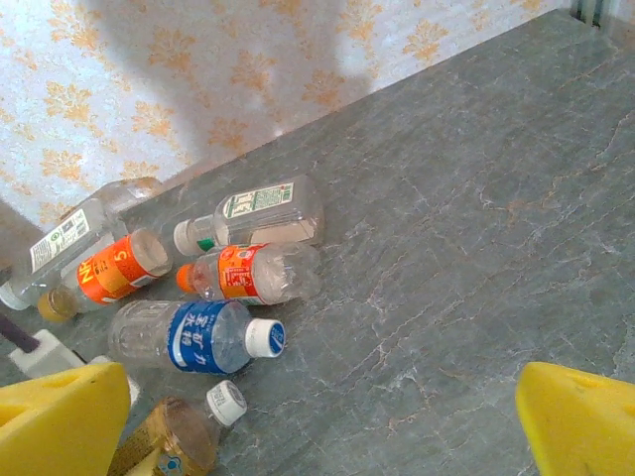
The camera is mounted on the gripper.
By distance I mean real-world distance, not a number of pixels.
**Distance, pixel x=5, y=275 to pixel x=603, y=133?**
80.2cm

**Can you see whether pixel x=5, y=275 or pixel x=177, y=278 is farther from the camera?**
Pixel x=5, y=275

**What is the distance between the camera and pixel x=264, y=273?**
33.2cm

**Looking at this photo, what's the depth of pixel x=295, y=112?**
52.9cm

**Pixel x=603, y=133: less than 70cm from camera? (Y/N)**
Y

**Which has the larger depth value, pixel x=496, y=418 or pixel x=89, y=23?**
Pixel x=89, y=23

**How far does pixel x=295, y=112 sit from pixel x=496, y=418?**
42.6cm

